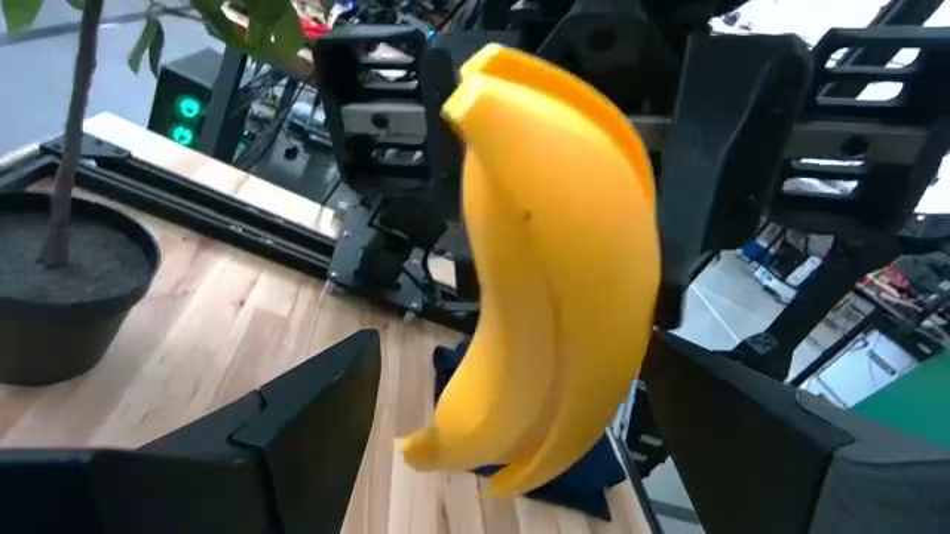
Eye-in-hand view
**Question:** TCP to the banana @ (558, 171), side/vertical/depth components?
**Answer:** right 1 mm, up 46 mm, back 32 mm

